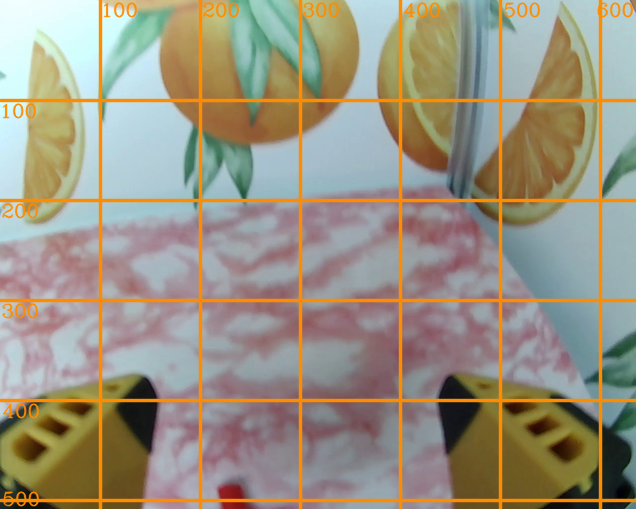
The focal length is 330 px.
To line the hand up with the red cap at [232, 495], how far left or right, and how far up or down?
left 47 millimeters, then down 143 millimeters
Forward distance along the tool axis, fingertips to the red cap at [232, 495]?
11 millimeters
